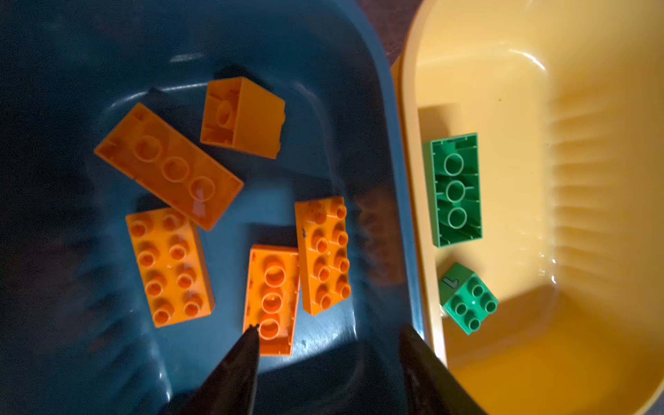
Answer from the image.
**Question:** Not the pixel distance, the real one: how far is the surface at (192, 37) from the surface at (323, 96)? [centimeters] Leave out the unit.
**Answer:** 6.8

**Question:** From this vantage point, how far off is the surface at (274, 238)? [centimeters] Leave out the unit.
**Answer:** 15.1

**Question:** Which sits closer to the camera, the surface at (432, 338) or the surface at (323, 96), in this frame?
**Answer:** surface at (432, 338)

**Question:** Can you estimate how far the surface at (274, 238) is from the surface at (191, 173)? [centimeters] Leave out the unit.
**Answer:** 5.9

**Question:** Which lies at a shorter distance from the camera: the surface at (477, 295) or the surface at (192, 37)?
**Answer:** surface at (192, 37)

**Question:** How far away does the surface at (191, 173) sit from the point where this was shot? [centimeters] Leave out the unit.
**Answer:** 12.7

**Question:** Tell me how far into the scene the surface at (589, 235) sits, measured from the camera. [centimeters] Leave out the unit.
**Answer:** 17.0

